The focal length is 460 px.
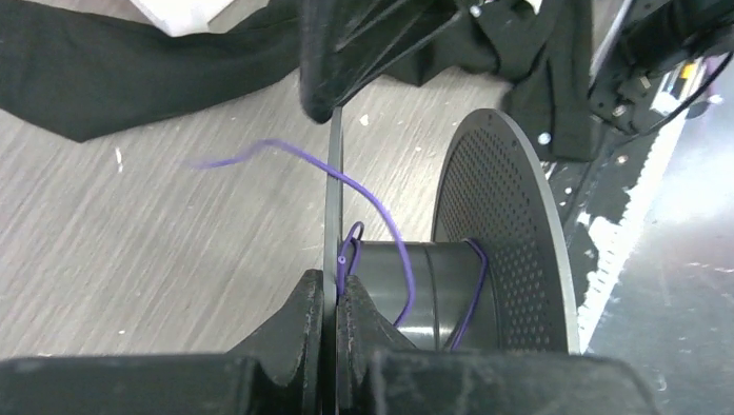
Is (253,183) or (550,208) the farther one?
(253,183)

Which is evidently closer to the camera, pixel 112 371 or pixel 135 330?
pixel 112 371

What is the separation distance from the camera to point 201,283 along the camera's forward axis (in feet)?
1.36

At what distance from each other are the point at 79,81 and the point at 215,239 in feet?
0.63

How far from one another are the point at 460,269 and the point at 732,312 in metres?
0.52

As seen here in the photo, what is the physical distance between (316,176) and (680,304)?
0.43 meters

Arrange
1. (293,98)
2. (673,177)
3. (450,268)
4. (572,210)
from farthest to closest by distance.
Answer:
(673,177) → (572,210) → (293,98) → (450,268)

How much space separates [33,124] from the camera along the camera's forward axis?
1.318 ft

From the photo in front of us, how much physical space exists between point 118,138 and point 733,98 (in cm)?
69.6

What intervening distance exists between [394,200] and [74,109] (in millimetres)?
316

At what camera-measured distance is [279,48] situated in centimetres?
43.5

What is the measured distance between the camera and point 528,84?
49.6cm

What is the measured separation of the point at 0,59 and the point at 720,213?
77.0 cm

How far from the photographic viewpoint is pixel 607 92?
20.84 inches

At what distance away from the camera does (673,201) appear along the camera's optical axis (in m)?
0.54

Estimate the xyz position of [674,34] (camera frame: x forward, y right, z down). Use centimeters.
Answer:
(47.9, 30.6, -17.2)

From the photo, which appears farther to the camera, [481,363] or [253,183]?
[253,183]

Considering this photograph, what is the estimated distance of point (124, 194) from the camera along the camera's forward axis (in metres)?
0.41

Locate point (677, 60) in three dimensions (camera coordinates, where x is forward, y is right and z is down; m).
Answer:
(0.500, 0.323, -0.153)

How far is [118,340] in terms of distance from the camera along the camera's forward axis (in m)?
0.39

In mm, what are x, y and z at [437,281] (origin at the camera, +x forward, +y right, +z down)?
(184, 28, 30)

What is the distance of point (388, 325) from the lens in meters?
0.10

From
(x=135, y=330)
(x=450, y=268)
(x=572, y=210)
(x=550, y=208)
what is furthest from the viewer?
(x=572, y=210)
